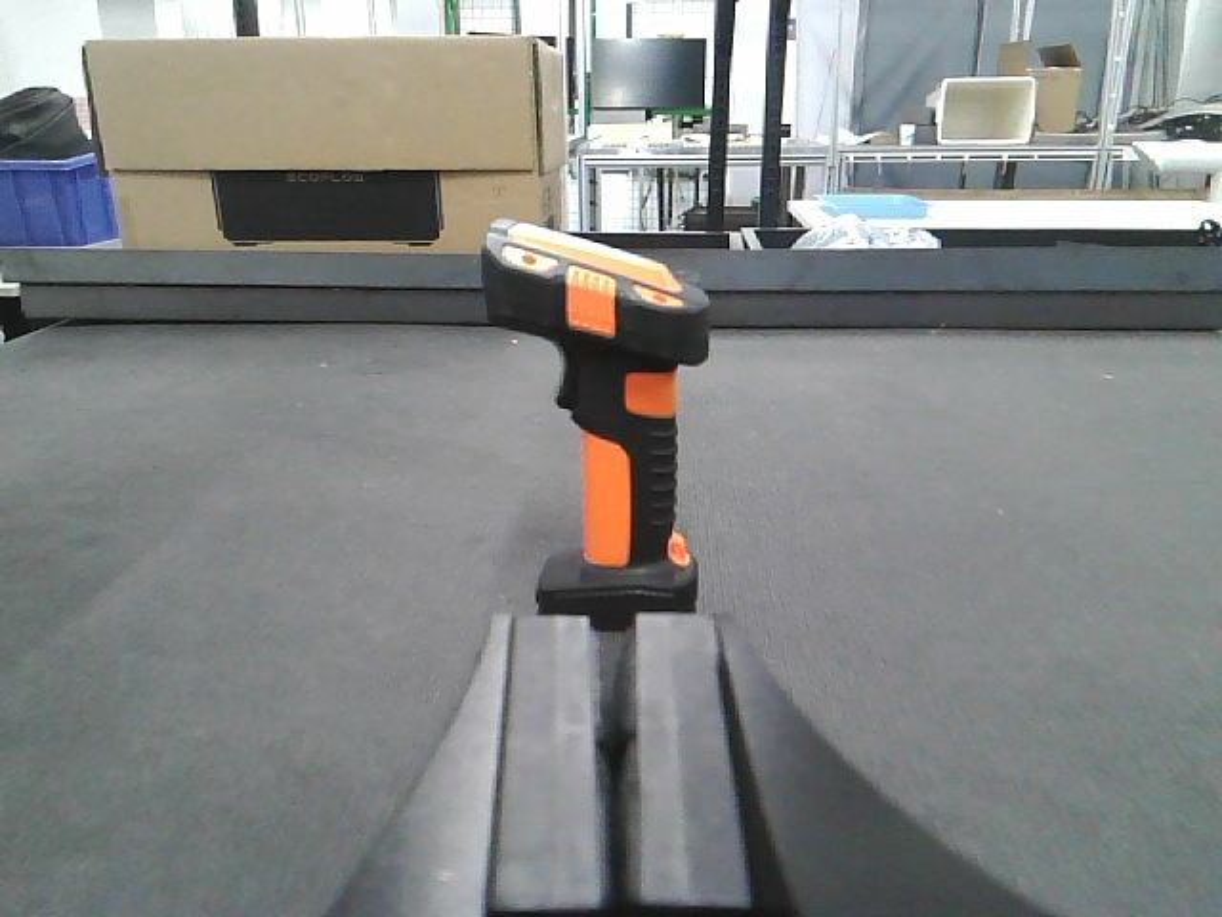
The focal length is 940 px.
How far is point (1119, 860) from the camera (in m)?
0.308
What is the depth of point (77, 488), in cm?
61.5
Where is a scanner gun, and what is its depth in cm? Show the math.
Pixel: (611, 413)
Edges: (595, 243), (595, 610)
Span in pixels = 610 − 243 = 367 px
Actual span ≈ 16.7 cm
Depth = focal length × actual span ÷ span in pixels = 940 × 16.7 ÷ 367 = 42.8 cm
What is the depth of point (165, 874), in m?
0.307
